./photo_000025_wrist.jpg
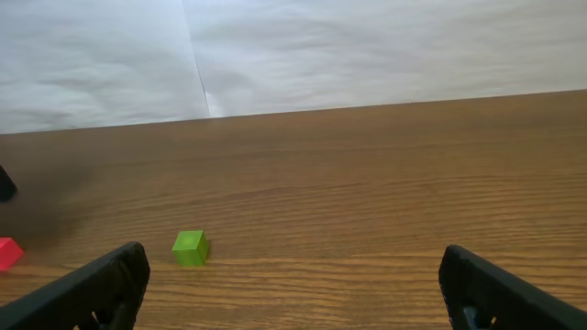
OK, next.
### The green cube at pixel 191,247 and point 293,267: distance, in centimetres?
10.5

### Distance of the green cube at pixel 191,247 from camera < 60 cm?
Yes.

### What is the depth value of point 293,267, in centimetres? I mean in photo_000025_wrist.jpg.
30.3

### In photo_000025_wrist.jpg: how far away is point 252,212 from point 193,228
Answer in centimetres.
7.5

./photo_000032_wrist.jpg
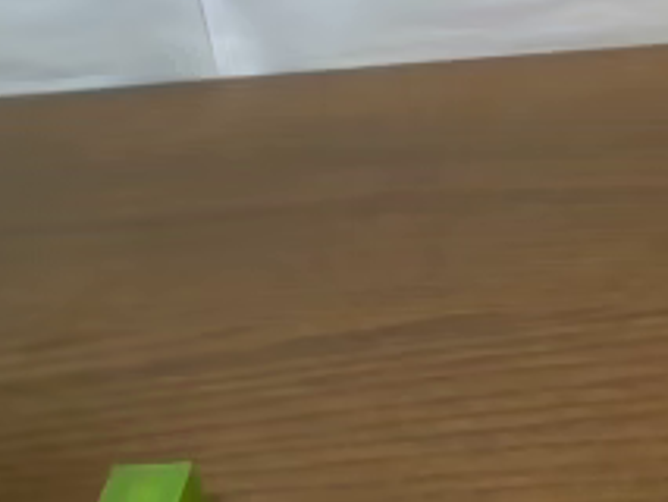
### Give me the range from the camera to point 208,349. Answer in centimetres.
43.2

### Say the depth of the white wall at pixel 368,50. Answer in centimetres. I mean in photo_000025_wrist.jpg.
56.5

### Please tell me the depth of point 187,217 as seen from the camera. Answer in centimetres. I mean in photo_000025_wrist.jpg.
38.6

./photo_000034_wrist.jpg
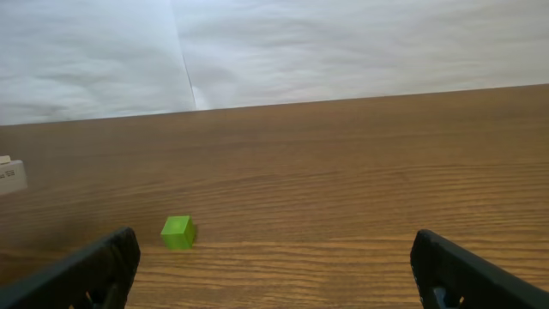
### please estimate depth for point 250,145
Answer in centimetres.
49.8

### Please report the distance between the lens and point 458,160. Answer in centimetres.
40.2

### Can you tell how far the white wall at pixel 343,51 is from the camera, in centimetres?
56.9

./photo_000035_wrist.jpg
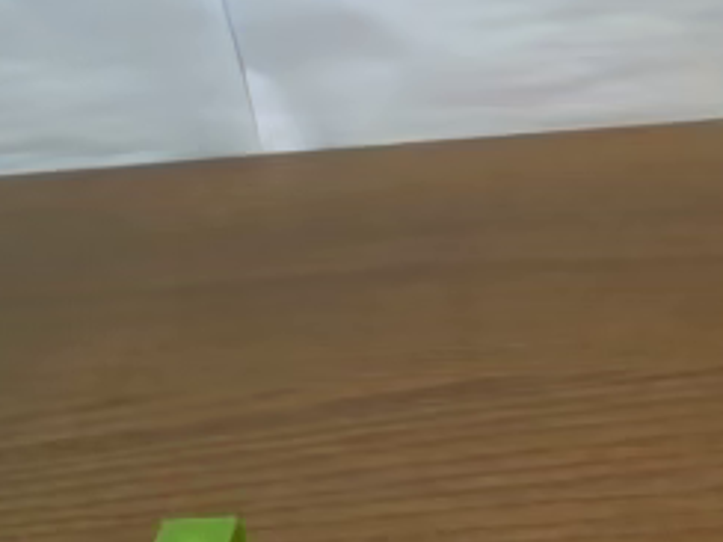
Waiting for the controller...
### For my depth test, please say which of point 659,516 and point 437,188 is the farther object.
point 437,188

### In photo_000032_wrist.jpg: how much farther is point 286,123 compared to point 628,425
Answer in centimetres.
25.5

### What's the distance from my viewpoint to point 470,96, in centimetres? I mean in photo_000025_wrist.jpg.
60.5

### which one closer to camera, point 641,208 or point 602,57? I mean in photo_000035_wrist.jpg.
point 641,208

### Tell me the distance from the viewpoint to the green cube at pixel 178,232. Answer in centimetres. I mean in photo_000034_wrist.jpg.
30.4

